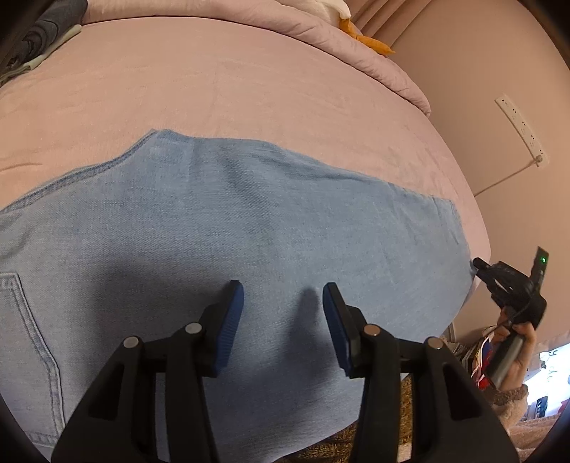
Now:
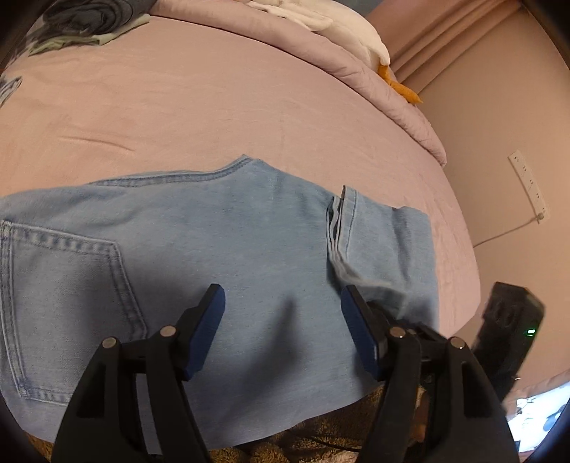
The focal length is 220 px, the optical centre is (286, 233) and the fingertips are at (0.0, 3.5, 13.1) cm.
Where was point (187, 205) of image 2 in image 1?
[76, 210]
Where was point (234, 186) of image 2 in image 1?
[132, 170]
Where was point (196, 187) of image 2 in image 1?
[88, 185]
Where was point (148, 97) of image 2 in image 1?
[63, 101]
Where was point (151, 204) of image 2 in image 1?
[39, 220]
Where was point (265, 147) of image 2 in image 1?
[189, 113]
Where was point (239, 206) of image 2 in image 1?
[138, 194]
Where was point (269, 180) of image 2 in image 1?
[183, 152]
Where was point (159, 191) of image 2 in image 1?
[47, 202]
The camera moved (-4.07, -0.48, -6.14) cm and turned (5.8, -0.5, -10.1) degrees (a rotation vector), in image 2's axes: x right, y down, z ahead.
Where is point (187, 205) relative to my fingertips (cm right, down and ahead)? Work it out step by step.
In image 1: (76, 210)
Lens distortion: too large to triangulate
Estimated depth ≈ 14.4 cm
Right of the camera ≈ -7.0 cm
Down from the camera ≈ -2.0 cm
From the fingertips = (right, down, depth) - fingertips = (-7.0, -2.0, 14.4) - (0.0, 3.5, 13.1) = (-7.0, -5.5, 1.3) cm
Between the fingers? no
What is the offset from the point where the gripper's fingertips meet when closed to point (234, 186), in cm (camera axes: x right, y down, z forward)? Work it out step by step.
In image 1: (132, 170)
Lens distortion: too large to triangulate
Estimated depth ≈ 16.7 cm
Right of the camera ≈ -4.1 cm
Down from the camera ≈ -3.7 cm
From the fingertips = (right, down, depth) - fingertips = (-4.1, -3.7, 16.7) - (0.0, 3.5, 13.1) = (-4.1, -7.2, 3.6) cm
Between the fingers? no
